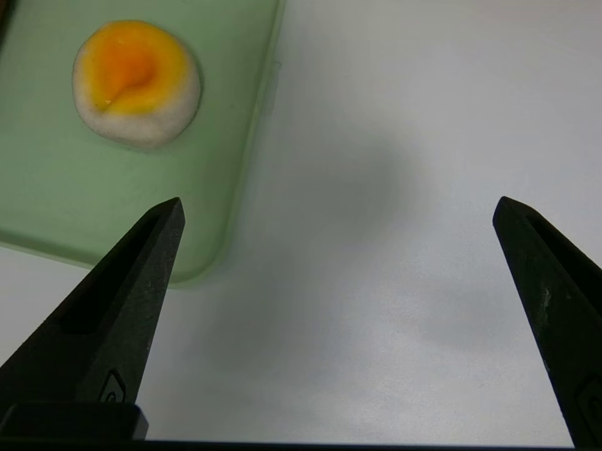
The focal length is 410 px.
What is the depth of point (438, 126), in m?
0.228
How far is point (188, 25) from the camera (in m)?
0.238
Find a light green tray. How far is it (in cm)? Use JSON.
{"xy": [15, 180], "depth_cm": 24.6}
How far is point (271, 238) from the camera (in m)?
0.234
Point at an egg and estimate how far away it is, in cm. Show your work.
Pixel: (136, 74)
Endpoints: (74, 62), (197, 104)
Apparent size = √((197 − 74)² + (104 − 62)²) = 130 px
True size ≈ 6.5 cm
Depth = focal length × true size ÷ apparent size = 410 × 6.5 ÷ 130 = 20.5 cm
